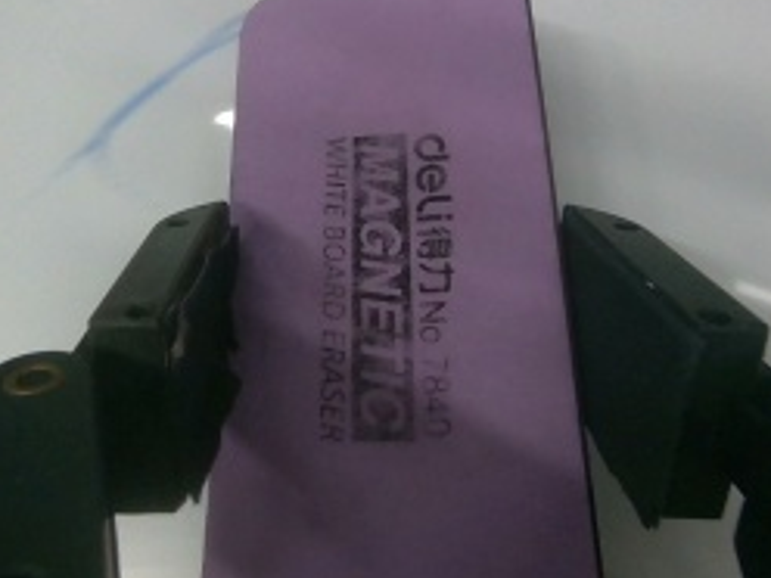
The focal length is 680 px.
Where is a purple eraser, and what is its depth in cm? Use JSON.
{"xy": [396, 489], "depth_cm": 7.7}
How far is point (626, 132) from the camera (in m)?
0.13
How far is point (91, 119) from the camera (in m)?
0.16
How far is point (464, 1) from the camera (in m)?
0.10
